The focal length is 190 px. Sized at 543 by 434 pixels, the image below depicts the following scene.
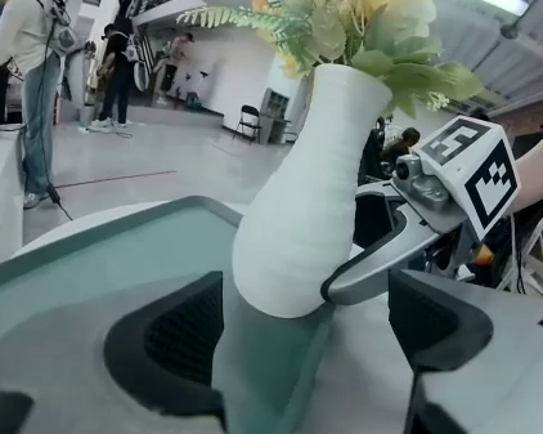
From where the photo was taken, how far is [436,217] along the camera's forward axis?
11.7 cm

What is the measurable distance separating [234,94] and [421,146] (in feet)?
16.676

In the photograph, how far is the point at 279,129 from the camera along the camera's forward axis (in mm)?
4636

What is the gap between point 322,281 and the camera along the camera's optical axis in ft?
0.457

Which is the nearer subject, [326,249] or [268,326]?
[326,249]

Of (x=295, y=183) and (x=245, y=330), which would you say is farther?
(x=245, y=330)

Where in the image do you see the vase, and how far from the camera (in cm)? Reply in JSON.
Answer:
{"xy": [310, 187], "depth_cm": 12.6}

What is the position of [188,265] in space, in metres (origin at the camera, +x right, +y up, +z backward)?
(-0.088, -0.053, -0.208)

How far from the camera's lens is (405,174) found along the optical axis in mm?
156

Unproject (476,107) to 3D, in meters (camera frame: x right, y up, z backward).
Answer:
(4.731, 2.373, -2.481)

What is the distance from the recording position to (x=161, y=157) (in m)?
2.148

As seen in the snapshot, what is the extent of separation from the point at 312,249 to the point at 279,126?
198.14 inches

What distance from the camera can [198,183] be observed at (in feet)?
6.334

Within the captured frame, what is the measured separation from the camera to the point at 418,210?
0.436 ft

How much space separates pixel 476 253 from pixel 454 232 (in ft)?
0.126

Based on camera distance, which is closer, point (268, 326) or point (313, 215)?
point (313, 215)

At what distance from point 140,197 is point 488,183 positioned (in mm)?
1756

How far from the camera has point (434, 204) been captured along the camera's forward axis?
12.0 centimetres
